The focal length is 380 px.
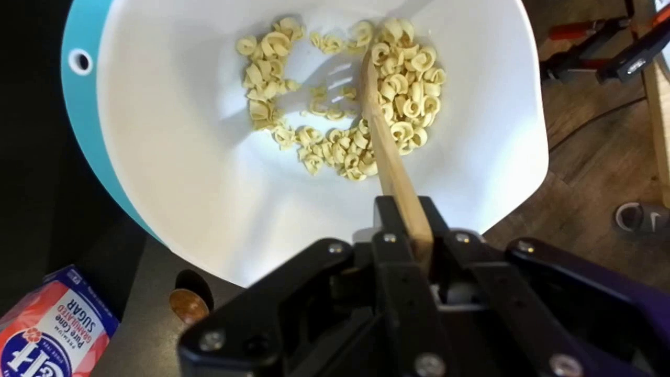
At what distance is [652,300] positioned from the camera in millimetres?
95

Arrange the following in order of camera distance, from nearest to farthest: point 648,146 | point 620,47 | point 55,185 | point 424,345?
point 424,345, point 55,185, point 620,47, point 648,146

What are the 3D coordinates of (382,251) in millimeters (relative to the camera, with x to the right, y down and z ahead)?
(13, 18, 114)

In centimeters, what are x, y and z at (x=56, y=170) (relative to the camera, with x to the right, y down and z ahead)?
(-30.0, -2.0, 40.9)

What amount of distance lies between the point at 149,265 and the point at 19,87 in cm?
22.5

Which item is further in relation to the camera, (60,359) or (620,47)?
(620,47)

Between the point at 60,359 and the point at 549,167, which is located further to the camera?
the point at 549,167

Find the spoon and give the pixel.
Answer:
(388, 151)

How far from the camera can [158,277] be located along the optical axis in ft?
1.522

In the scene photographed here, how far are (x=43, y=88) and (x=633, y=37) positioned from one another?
639 mm

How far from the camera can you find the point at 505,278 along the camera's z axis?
97 mm

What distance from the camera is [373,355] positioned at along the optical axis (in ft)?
0.271

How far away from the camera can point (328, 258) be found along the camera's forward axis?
0.112m

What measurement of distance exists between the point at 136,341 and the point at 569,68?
2.064 ft

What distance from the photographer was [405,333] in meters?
0.079

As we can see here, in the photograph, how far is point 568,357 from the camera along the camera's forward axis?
7.3 centimetres

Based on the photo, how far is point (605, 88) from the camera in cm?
121.1

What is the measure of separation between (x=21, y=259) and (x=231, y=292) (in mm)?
237
